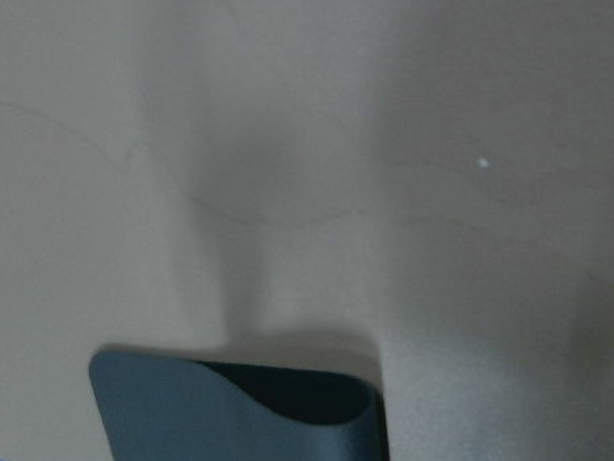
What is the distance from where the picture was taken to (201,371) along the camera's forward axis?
0.18 meters

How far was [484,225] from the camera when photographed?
0.14 meters

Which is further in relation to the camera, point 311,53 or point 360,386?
point 360,386

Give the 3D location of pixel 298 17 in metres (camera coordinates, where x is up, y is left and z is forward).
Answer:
(0.047, 0.002, 0.135)

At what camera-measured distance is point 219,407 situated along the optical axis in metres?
0.18

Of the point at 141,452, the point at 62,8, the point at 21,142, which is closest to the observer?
the point at 62,8

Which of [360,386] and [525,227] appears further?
[360,386]

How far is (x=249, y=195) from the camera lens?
0.514 ft

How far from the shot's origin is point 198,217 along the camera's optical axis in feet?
0.54

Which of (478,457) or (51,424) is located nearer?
(478,457)

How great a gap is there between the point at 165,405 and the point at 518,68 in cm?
14.1

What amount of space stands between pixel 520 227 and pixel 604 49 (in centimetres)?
4.1

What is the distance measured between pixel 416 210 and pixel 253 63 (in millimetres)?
52

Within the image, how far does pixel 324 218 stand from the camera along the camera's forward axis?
0.498ft

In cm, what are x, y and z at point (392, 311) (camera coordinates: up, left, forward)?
(-2.1, -2.2, 15.5)

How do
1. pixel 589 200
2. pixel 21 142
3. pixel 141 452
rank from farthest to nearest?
1. pixel 141 452
2. pixel 21 142
3. pixel 589 200

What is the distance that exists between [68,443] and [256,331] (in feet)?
0.33

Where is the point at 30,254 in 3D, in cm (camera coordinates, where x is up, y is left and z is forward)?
(-0.7, 8.7, 19.1)

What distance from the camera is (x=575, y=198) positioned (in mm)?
129

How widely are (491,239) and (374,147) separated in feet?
0.11

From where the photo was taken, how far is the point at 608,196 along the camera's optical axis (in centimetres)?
12.7

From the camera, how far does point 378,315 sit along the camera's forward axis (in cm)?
15.7

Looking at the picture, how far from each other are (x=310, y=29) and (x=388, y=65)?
1.9 centimetres
